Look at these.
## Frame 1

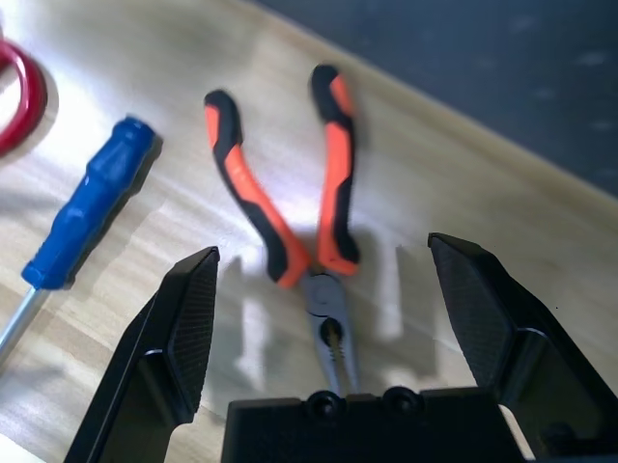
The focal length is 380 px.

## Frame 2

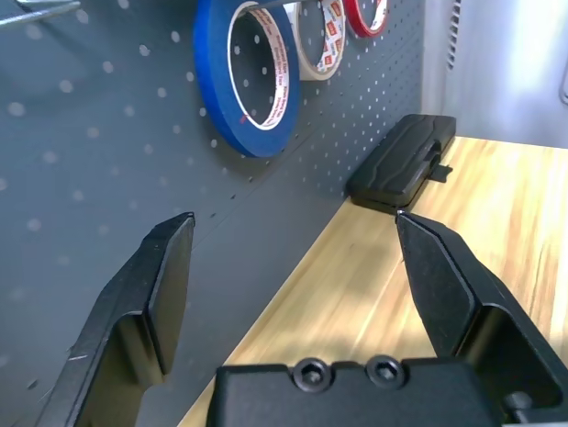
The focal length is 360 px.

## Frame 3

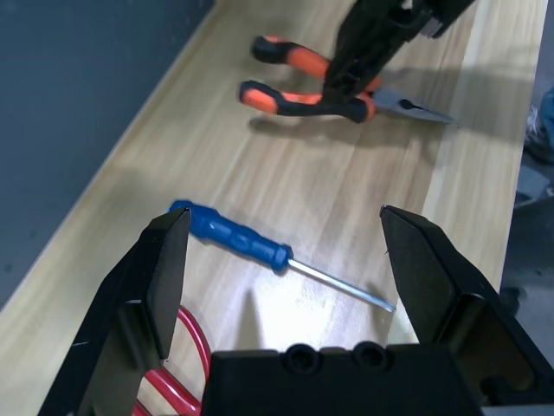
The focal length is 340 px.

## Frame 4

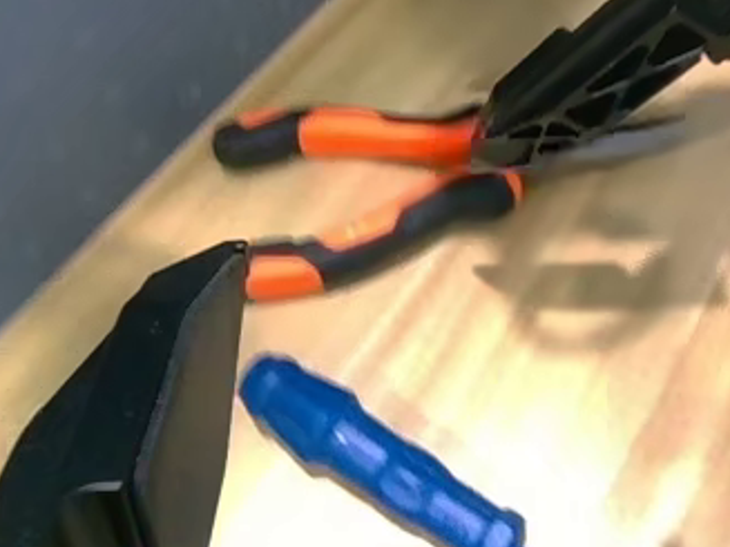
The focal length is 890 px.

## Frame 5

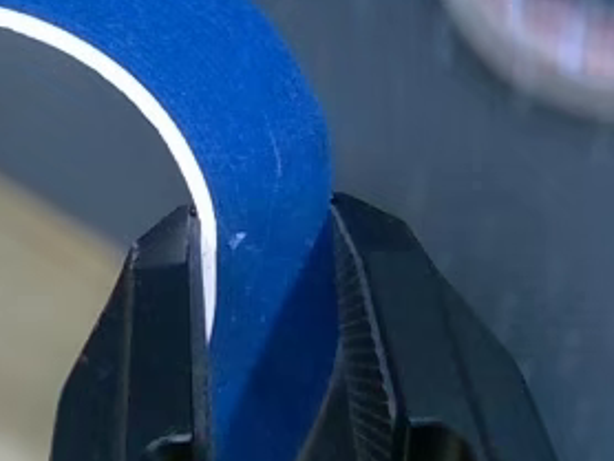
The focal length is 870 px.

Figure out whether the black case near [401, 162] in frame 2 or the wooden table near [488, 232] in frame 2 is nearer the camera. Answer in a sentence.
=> The wooden table is closer to the camera.
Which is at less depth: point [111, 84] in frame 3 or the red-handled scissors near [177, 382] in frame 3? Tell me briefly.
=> the red-handled scissors near [177, 382] in frame 3
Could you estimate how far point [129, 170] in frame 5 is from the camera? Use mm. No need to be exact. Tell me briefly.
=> 347 mm.
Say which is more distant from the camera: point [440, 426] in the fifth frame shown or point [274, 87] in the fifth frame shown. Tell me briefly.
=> Point [274, 87] in the fifth frame shown, I'd say.
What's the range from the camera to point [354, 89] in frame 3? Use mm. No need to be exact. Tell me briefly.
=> Roughly 225 mm from the viewpoint.
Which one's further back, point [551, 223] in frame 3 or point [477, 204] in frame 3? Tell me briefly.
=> point [551, 223] in frame 3
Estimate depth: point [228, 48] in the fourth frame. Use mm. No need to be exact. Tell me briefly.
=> Roughly 337 mm from the viewpoint.
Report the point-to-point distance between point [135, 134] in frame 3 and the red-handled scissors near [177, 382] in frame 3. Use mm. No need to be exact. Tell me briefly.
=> 207 mm
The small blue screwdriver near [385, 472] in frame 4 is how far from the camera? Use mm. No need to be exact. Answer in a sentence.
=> It's 253 mm away.
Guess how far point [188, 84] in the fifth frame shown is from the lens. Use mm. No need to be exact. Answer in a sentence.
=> Point [188, 84] in the fifth frame shown sits about 125 mm away.
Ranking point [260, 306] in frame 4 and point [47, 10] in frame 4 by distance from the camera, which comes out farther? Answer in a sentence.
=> The farther one is point [260, 306] in frame 4.
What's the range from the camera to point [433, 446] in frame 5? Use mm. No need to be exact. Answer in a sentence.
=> Its depth is about 93 mm.
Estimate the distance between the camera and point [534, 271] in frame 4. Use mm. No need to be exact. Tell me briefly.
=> Looks like 301 mm.
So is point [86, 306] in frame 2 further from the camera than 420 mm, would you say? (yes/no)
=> No.
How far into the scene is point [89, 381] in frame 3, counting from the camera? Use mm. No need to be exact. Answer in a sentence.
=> Its depth is about 62 mm.
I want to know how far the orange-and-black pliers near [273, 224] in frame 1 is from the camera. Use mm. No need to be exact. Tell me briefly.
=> Around 180 mm.
